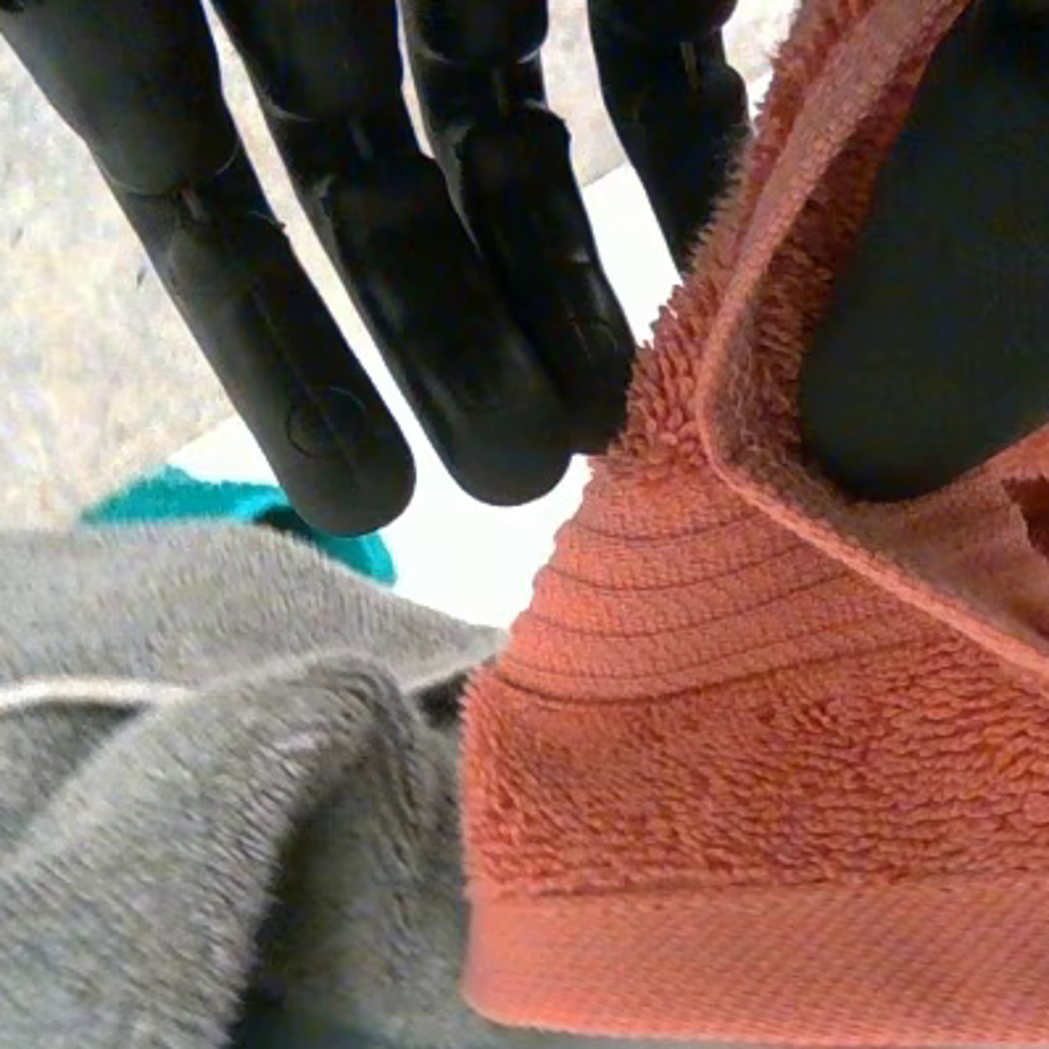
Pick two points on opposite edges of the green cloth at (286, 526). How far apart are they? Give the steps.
Physical size ≈ 8.8 cm
Endpoints: (123, 492), (386, 547)
Size in the image = √((386 - 123)² + (547 - 492)²) = 269 px
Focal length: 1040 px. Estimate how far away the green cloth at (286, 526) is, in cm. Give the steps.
Depth = focal length × physical size / size in the image = 1040 × 8.8 / 269 = 34.0 cm
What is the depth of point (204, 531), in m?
0.292
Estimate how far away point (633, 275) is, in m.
0.514
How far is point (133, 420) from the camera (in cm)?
63.5
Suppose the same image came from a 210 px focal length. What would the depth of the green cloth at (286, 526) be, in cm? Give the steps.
Depth = focal length × physical size / size in the image = 210 × 8.8 / 269 = 6.9 cm
